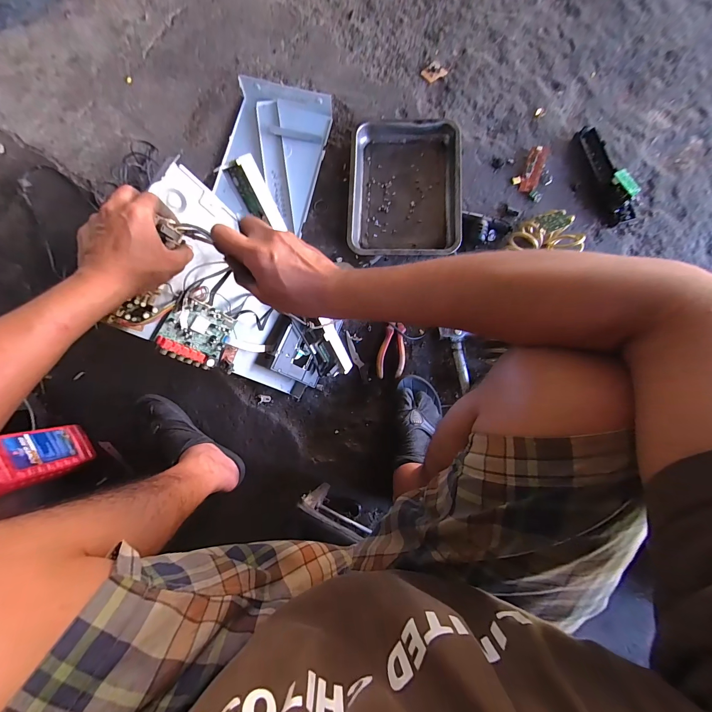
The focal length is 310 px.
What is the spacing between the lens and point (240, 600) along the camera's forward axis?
30.4cm

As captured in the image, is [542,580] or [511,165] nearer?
[542,580]

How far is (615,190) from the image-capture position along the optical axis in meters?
0.75

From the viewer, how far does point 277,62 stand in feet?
2.65

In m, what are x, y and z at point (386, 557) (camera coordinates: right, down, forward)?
(0.037, 0.239, 0.362)

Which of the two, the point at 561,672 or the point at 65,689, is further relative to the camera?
the point at 65,689

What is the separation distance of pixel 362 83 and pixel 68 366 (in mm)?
1017

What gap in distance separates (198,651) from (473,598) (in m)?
0.23

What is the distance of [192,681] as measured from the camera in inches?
9.82

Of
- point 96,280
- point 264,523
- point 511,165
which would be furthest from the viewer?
point 511,165

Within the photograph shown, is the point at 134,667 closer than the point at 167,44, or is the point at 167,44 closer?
the point at 134,667

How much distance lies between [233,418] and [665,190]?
3.978ft

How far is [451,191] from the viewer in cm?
73.4

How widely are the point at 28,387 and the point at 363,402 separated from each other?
53.9 centimetres

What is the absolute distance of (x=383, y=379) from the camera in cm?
70.4

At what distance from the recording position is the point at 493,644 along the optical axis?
0.20m

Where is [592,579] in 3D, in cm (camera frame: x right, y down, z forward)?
(17.9, 16.9, 23.1)

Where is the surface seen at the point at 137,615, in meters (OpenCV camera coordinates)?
(-0.168, 0.199, 0.235)

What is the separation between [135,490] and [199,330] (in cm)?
24.2

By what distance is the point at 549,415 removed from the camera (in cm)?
22.3

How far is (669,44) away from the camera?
2.675 ft

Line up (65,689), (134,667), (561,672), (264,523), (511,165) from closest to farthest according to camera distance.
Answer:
(561,672), (65,689), (134,667), (264,523), (511,165)

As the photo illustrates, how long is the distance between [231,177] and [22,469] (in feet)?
2.10
